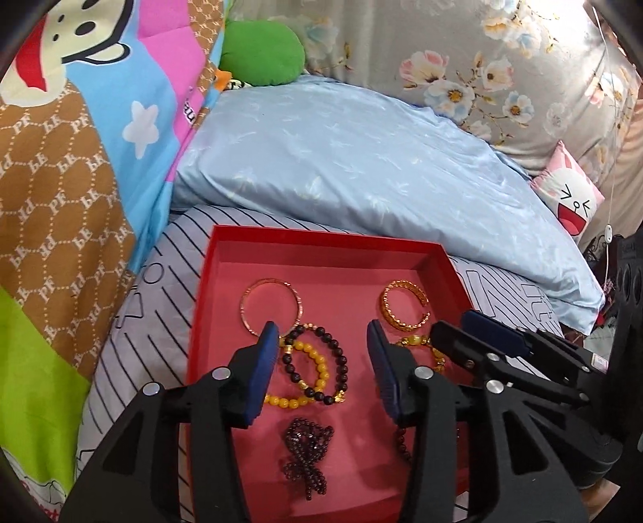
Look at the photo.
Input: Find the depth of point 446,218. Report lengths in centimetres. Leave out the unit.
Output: 33.2
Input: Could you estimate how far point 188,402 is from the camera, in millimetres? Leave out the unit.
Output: 66
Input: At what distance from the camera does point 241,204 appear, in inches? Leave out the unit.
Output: 11.5
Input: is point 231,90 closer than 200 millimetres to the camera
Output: no
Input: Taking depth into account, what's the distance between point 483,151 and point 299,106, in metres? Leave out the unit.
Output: 0.758
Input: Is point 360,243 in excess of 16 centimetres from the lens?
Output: yes
